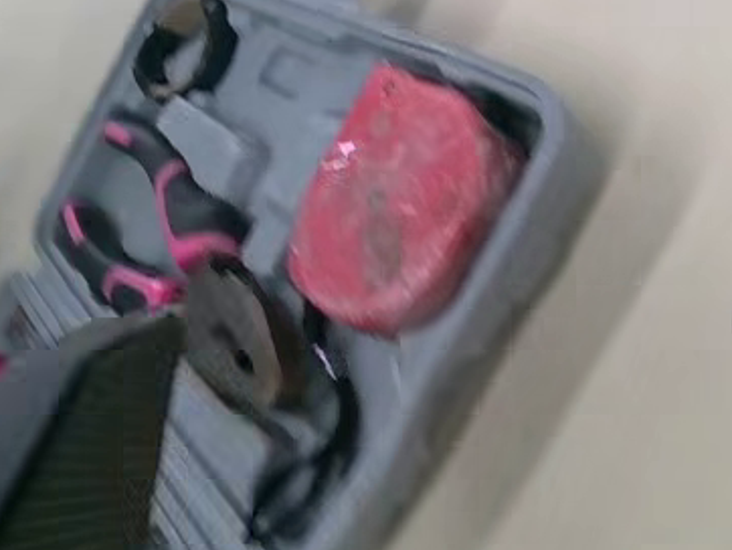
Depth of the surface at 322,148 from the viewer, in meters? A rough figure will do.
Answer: ~0.21 meters
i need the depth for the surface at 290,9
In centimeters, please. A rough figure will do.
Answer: ~23 centimeters
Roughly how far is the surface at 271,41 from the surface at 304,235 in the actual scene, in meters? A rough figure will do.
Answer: ~0.08 meters
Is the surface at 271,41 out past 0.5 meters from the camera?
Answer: nope
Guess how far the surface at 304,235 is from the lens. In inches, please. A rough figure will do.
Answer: ~8 inches
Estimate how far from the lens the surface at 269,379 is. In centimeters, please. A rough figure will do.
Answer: ~19 centimeters
